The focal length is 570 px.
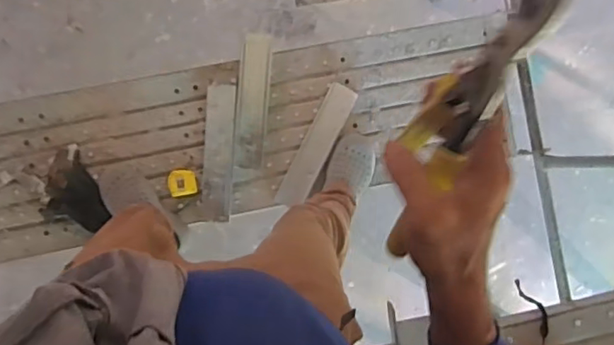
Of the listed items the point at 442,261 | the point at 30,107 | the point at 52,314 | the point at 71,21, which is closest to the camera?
the point at 52,314

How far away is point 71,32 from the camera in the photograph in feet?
6.547

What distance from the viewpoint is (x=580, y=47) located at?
7.059 ft

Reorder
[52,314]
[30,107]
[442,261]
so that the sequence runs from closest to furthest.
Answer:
[52,314] → [442,261] → [30,107]

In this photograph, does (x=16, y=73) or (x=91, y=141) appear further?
(x=16, y=73)

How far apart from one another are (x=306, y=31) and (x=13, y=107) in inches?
38.75

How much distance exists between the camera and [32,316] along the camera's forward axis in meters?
0.273

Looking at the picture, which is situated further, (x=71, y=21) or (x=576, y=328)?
(x=71, y=21)

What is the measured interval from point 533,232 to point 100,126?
5.331ft

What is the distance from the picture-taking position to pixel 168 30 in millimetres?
2015

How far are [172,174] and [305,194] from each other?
0.350 metres

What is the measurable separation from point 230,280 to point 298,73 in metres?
1.083

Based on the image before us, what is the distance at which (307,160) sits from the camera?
150.3 centimetres

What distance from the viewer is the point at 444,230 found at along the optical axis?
1.244 feet

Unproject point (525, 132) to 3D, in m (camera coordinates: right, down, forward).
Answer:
(0.615, -0.113, 1.600)

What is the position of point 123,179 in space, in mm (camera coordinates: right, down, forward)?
(-480, 19, 1484)

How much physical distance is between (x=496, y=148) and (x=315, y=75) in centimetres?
116.7

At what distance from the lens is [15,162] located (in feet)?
4.854

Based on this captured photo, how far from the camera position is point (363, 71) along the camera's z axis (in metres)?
1.547

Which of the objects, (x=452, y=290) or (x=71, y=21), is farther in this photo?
(x=71, y=21)

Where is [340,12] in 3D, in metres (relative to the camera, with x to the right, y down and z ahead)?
(0.120, -0.573, 2.032)

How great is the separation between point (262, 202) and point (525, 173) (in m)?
1.176

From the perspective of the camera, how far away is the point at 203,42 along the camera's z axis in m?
2.017
